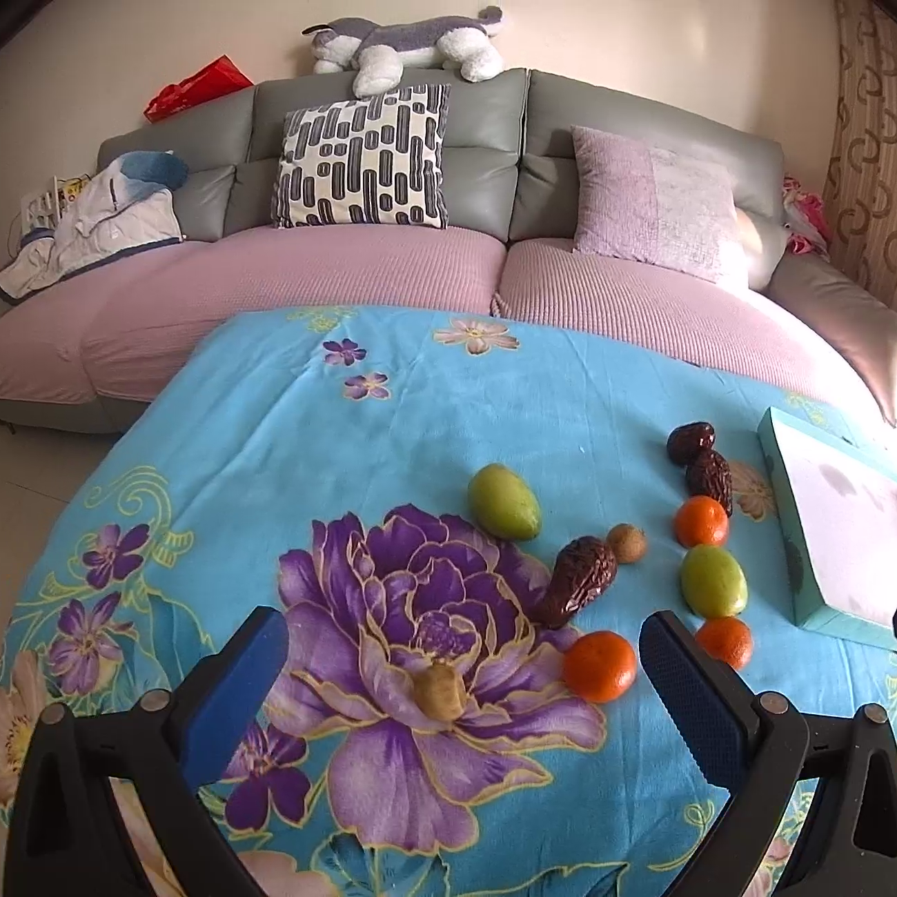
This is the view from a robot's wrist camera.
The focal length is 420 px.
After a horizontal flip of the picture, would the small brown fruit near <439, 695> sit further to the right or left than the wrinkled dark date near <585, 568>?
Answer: right
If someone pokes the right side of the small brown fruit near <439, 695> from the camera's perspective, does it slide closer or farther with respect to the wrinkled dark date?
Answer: farther
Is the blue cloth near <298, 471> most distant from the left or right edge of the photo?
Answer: right
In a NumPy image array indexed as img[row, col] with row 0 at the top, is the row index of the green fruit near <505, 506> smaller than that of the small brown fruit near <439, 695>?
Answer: yes
